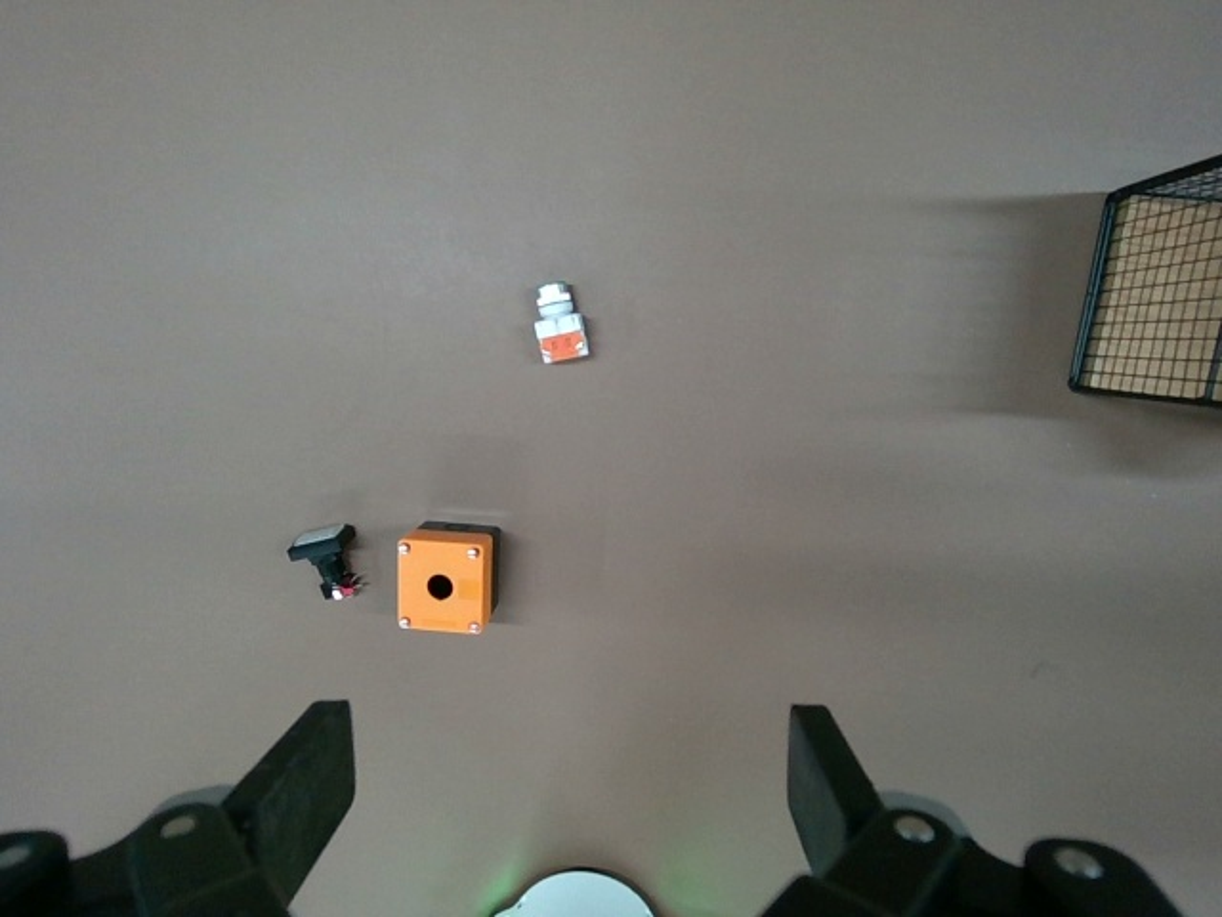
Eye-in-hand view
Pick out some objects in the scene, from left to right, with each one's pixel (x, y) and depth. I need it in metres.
1. small black connector: [323, 547], 0.645 m
2. orange square box: [447, 574], 0.605 m
3. small white bottle: [560, 331], 0.601 m
4. black wire basket: [1152, 319], 0.524 m

